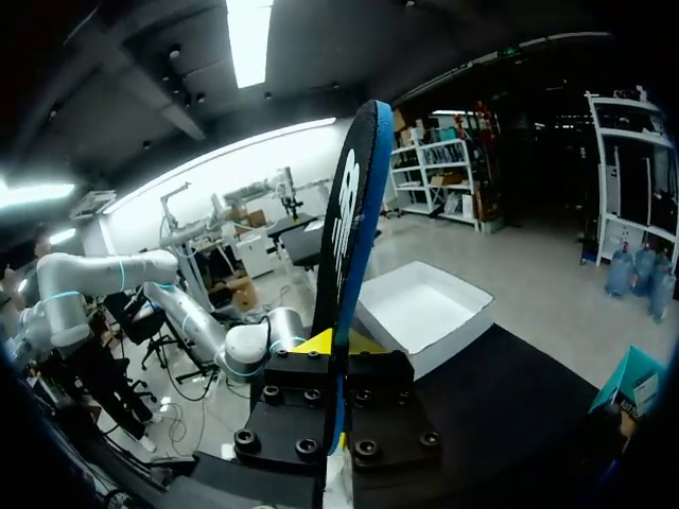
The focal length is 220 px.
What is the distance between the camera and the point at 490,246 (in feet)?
8.011

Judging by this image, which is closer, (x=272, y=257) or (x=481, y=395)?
(x=481, y=395)

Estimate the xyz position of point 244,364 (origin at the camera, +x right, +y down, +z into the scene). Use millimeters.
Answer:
(-223, 263, 435)

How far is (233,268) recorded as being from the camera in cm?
405.4

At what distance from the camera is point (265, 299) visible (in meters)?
2.857

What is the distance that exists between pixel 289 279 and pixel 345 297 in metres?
3.338

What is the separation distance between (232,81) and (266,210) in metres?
2.557

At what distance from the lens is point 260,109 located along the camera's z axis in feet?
12.465

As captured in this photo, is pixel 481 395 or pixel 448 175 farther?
pixel 448 175

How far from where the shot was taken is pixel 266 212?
4179 millimetres

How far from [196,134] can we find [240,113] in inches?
39.98

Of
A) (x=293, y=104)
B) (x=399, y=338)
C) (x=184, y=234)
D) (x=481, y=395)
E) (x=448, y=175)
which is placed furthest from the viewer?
(x=293, y=104)

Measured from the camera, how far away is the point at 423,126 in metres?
3.632

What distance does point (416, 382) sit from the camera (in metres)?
0.438

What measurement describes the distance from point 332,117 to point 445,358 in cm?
500.3

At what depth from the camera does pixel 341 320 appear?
0.296ft

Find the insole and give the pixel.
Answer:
[349, 212]

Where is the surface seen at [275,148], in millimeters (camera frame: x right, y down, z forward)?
(-1362, -2089, 4176)
